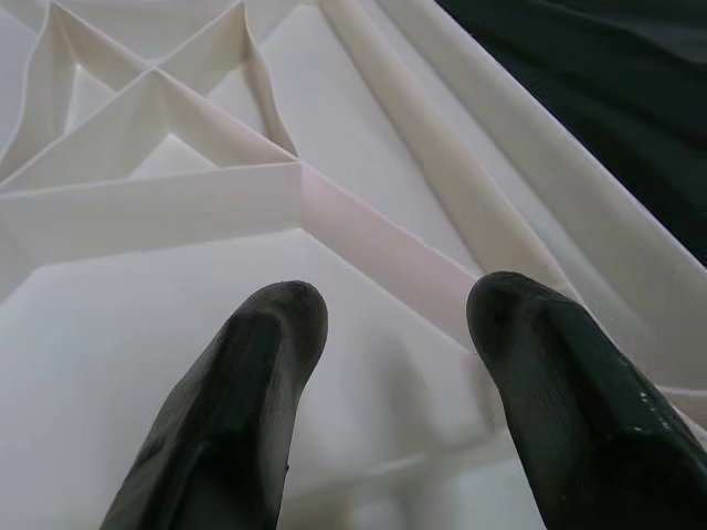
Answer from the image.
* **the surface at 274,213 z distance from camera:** 159 mm
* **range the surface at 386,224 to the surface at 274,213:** 41 mm
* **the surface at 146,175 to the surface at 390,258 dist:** 103 mm
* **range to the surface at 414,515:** 109 mm
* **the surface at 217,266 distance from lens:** 155 mm
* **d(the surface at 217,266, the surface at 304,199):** 38 mm
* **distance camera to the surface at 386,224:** 146 mm
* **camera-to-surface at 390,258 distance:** 149 mm
